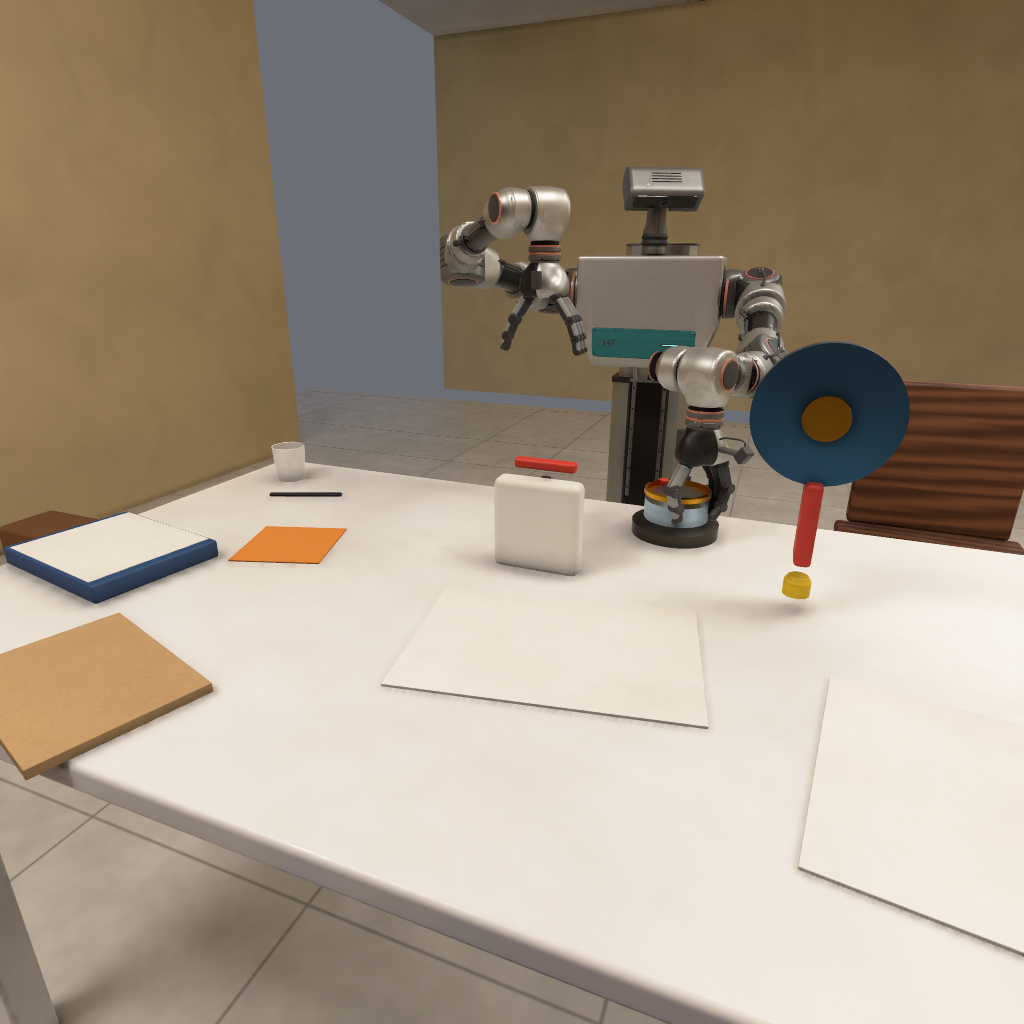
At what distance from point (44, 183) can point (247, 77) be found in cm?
156.4

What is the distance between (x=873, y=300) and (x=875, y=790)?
231.24 inches

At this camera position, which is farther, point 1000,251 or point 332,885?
point 1000,251

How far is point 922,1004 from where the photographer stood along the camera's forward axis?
0.43 meters

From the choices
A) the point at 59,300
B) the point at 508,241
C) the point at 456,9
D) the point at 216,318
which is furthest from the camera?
the point at 508,241

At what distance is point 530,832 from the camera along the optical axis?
1.834 ft

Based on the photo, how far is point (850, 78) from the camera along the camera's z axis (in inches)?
198.65

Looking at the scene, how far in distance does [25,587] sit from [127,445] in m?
2.90

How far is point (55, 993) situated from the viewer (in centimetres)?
119.4

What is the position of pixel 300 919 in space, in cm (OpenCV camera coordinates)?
(-42.6, 82.0, 133.2)

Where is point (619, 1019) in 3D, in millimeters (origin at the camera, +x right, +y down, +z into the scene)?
(188, 888, 1158)

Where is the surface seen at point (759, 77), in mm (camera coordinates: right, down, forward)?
(1964, -3448, 5254)

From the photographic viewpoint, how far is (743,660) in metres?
0.81

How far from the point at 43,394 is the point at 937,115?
20.160ft

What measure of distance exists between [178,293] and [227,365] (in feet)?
1.69

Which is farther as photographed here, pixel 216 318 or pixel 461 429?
pixel 461 429

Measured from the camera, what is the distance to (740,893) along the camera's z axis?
505 mm

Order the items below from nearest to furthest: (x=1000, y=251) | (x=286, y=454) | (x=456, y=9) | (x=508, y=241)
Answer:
(x=286, y=454)
(x=1000, y=251)
(x=456, y=9)
(x=508, y=241)

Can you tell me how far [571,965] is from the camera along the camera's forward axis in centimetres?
46.2

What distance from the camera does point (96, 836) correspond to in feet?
5.00

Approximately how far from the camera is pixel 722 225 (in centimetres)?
568.3

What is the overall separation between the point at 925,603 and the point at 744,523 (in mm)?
350
